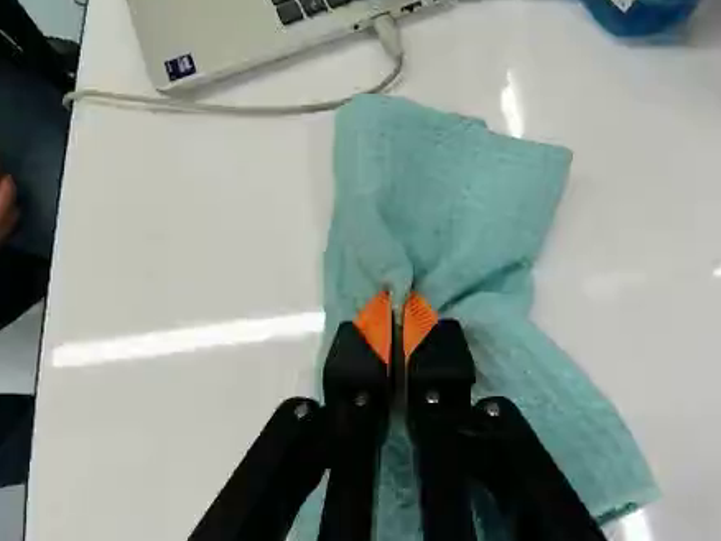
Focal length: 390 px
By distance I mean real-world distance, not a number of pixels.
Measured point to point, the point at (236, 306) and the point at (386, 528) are 132 millimetres apart.
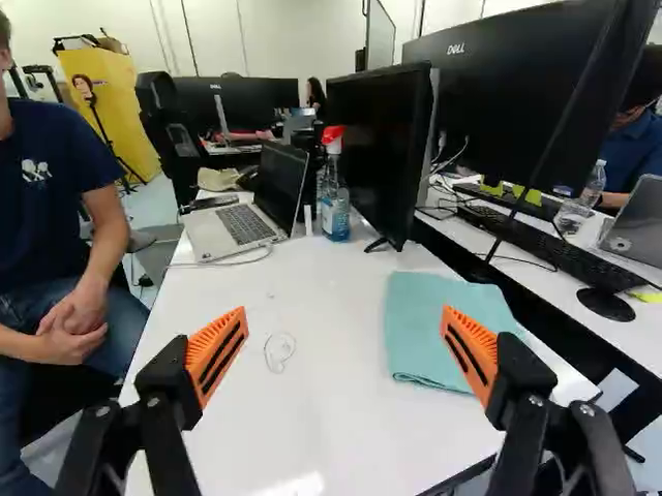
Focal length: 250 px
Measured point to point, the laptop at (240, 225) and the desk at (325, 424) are 570 millimetres apart.
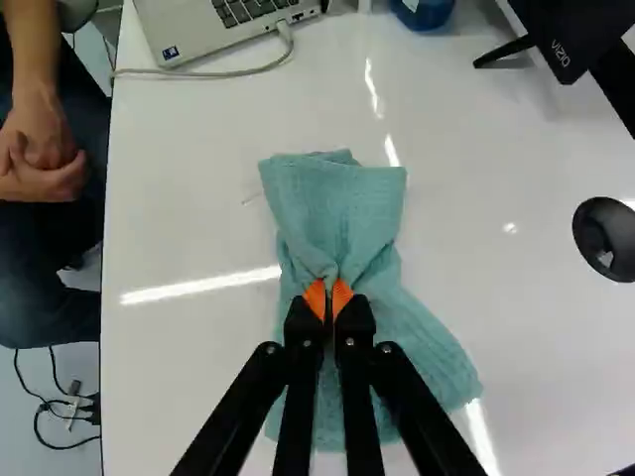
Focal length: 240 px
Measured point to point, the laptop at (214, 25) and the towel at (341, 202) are 298 millimetres apart.
